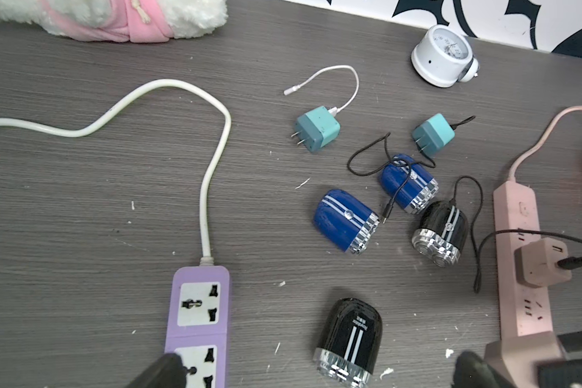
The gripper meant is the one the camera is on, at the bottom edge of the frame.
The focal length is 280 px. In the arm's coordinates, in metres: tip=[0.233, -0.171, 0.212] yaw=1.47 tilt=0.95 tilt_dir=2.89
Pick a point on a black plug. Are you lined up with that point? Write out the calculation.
Black plug: pixel (569, 263)
Spot straight below the gripper: (269, 365)
Offset right in the picture ~ 0.288 m
Offset up in the picture ~ 0.085 m
Picture right, in the arm's axes = (cos(yaw), sin(yaw)) = (cos(1.47), sin(1.47)) = (0.101, 0.995)
Picture up, in the arm's axes = (-sin(yaw), cos(yaw)) = (-0.995, 0.101)
Move = offset right * picture right + offset up * picture up = 0.288 * (0.101, 0.995) + 0.085 * (-0.995, 0.101) = (-0.055, 0.295) m
Goal = tip + move = (0.233, -0.171) + (-0.055, 0.295) = (0.178, 0.124) m
Length of the move = sqrt((-0.055)**2 + 0.295**2) = 0.300 m
Lined up (within 0.02 m)? 0.300 >= 0.02, so no
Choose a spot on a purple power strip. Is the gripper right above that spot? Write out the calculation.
Purple power strip: pixel (200, 296)
Spot straight below the gripper: (269, 365)
Offset right in the picture ~ -0.067 m
Offset up in the picture ~ 0.050 m
Picture right, in the arm's axes = (cos(yaw), sin(yaw)) = (cos(1.47), sin(1.47)) = (0.101, 0.995)
Picture up, in the arm's axes = (-sin(yaw), cos(yaw)) = (-0.995, 0.101)
Move = offset right * picture right + offset up * picture up = -0.067 * (0.101, 0.995) + 0.050 * (-0.995, 0.101) = (-0.057, -0.062) m
Goal = tip + move = (0.233, -0.171) + (-0.057, -0.062) = (0.176, -0.233) m
Length of the move = sqrt((-0.057)**2 + (-0.062)**2) = 0.084 m
Lined up (within 0.02 m)? 0.084 >= 0.02, so no
